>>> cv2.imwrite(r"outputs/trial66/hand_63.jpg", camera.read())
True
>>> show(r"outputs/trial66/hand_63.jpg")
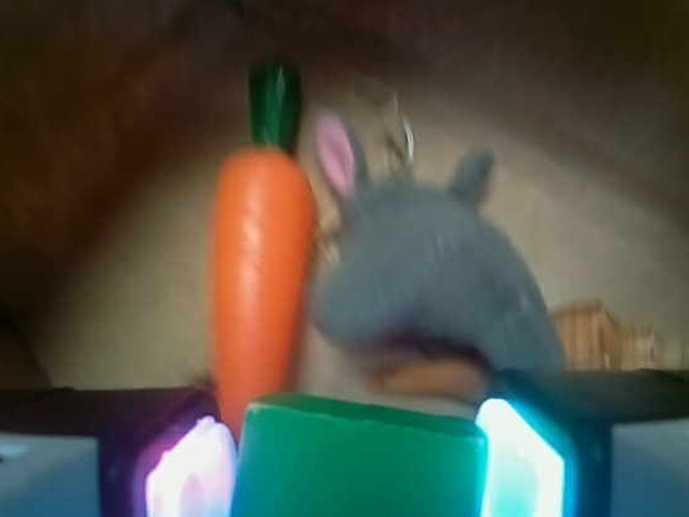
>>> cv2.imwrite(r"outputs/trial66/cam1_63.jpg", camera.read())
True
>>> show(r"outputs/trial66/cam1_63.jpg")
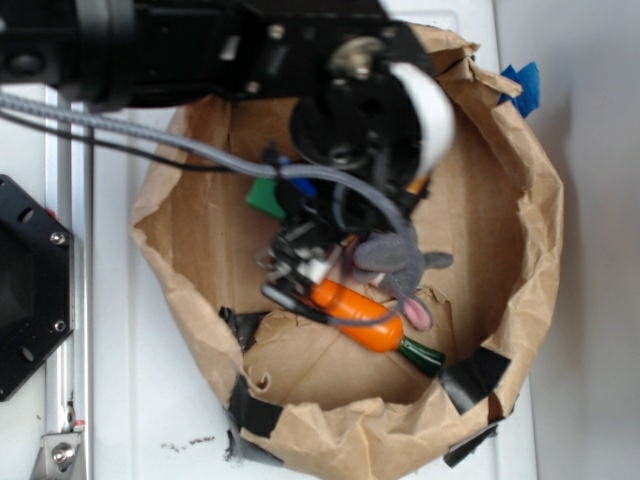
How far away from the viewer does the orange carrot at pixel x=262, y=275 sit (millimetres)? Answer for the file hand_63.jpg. 110 millimeters
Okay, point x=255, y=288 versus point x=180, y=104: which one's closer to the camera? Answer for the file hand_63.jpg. point x=255, y=288
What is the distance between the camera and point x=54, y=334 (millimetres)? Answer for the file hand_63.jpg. 144 millimeters
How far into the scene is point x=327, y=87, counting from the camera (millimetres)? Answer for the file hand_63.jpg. 144 millimeters
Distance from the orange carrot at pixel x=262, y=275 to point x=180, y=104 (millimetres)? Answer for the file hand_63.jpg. 87 millimeters
